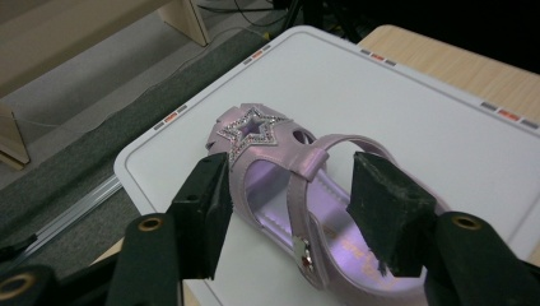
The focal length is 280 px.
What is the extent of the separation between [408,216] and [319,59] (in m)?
0.231

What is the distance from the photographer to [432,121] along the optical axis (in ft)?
0.694

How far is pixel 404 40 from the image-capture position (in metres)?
0.493

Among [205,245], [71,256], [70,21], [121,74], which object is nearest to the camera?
[205,245]

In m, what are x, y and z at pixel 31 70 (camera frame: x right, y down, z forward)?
(-1.176, -0.406, 1.350)

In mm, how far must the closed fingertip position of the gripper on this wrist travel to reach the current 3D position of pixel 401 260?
51

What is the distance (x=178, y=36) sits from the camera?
7.363 feet

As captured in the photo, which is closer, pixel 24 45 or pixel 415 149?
pixel 415 149

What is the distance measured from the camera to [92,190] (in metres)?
1.422

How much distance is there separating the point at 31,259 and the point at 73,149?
0.677 metres

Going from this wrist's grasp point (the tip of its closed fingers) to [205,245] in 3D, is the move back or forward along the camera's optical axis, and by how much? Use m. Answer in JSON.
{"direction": "back", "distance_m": 0.038}

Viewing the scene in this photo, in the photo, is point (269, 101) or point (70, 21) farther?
point (70, 21)

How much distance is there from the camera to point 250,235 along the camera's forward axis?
182mm

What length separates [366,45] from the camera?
505mm

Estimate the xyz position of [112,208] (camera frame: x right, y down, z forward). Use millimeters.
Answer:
(-771, 270, 1347)

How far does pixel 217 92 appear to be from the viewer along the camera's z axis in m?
0.272

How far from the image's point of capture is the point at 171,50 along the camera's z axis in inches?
84.28

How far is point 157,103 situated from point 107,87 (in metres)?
0.508

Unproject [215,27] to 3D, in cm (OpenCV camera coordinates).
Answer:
(-43.6, -101.1, 221.6)

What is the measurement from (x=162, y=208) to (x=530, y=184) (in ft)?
0.820

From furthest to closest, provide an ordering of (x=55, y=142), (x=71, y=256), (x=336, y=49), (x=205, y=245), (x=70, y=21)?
1. (x=55, y=142)
2. (x=70, y=21)
3. (x=71, y=256)
4. (x=336, y=49)
5. (x=205, y=245)

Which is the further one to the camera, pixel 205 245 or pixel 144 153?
pixel 144 153

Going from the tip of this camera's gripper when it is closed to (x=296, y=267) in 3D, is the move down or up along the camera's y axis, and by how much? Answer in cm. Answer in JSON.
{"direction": "down", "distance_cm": 6.1}

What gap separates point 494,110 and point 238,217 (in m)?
0.205

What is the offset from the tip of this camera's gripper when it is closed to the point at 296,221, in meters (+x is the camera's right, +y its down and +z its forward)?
(0.002, 0.023, 0.010)

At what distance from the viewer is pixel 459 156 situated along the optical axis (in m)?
0.191

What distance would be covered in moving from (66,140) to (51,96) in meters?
0.560
